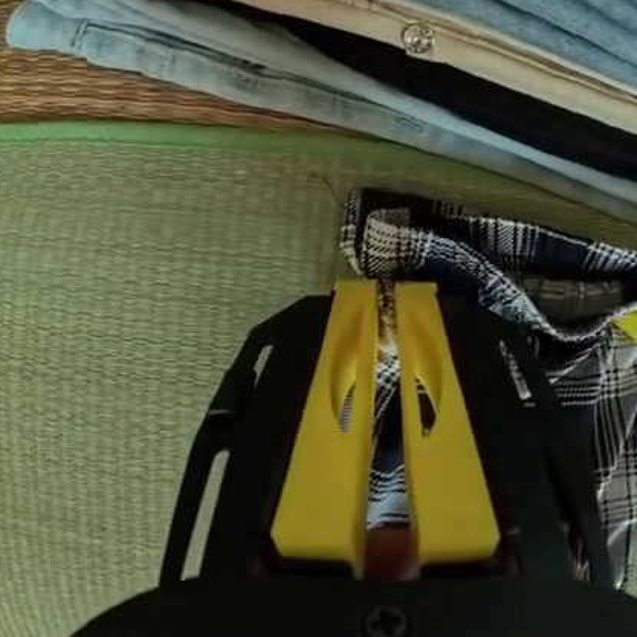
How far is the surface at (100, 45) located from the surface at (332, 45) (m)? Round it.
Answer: Looks like 0.11 m.
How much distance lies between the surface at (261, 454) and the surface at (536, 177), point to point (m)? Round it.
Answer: approx 0.16 m
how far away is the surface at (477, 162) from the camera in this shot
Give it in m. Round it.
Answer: Around 0.17 m.
